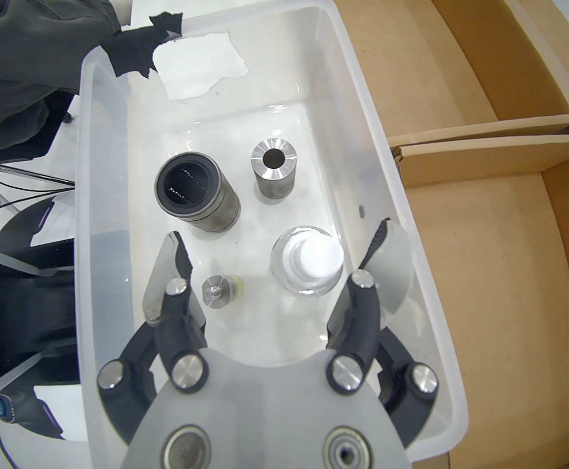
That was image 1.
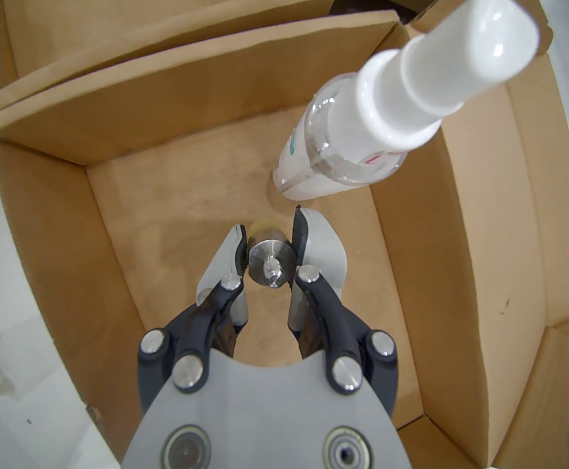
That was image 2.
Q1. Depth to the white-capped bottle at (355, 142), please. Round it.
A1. Close to 6 cm.

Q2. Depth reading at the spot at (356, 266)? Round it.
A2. Estimated at 18 cm.

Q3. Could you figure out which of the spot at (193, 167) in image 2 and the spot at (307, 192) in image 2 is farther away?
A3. The spot at (193, 167) in image 2 sits farther back.

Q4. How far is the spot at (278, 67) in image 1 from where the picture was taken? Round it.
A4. It's 20 cm away.

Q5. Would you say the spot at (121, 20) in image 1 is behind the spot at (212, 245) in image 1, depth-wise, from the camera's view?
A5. Yes.

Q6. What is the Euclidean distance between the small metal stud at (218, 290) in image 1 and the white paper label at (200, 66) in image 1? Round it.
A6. It comes to 19 cm.

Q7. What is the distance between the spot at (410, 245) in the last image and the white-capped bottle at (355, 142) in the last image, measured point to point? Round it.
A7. About 13 cm, straight-line.

